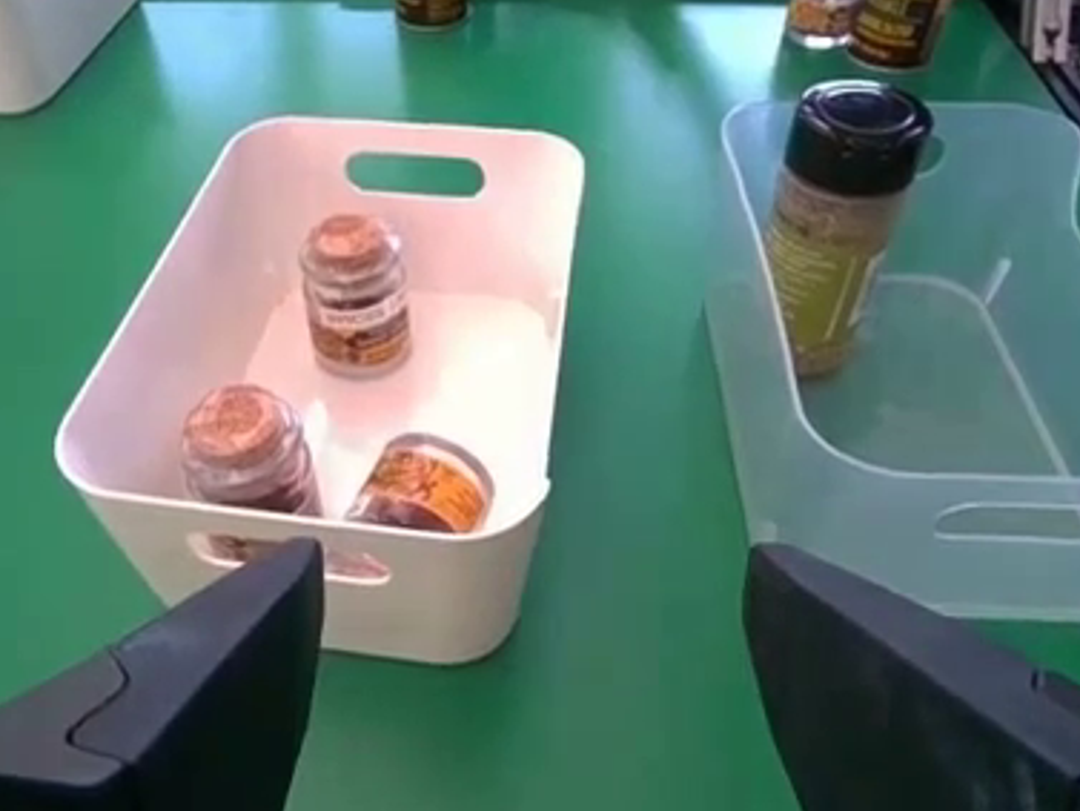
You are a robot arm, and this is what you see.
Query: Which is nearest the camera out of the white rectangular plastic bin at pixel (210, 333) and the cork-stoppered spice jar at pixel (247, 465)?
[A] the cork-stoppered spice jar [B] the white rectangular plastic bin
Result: A
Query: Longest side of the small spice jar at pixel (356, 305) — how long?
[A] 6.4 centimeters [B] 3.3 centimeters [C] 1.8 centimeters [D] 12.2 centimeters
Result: A
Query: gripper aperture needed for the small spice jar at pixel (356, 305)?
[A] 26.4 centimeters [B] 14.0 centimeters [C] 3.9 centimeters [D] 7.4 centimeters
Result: C
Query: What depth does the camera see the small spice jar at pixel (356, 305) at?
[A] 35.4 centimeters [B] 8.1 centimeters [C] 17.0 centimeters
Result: A
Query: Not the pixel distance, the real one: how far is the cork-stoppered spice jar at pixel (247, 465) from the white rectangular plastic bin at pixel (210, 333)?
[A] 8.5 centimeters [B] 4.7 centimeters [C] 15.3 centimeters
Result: A
